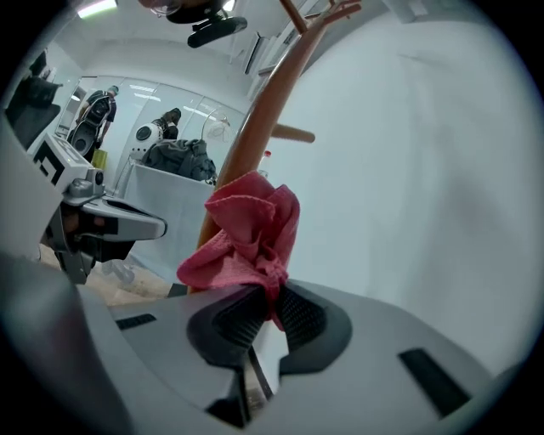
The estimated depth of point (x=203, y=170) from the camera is 0.369 metres.
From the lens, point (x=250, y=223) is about 0.102 metres away.
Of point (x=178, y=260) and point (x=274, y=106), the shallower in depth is point (x=274, y=106).
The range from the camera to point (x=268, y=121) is 0.111 metres.
